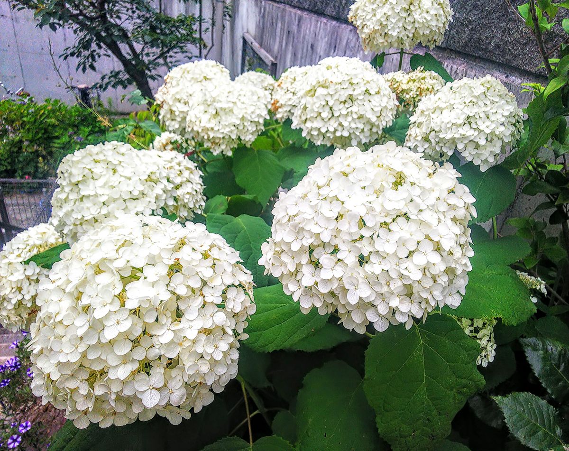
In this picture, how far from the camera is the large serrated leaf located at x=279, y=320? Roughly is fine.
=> 50 cm
